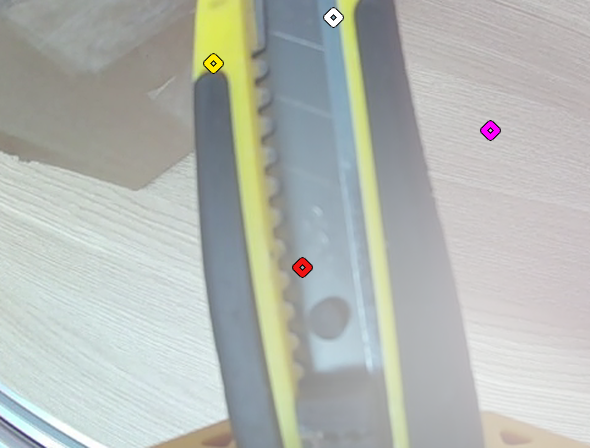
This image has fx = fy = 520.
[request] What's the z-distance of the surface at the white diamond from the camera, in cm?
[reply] Roughly 7 centimetres
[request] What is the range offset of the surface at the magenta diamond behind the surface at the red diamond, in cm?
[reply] Roughly 16 centimetres
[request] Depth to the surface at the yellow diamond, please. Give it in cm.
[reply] Roughly 7 centimetres
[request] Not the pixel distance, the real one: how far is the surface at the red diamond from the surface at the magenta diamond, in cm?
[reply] Roughly 19 centimetres
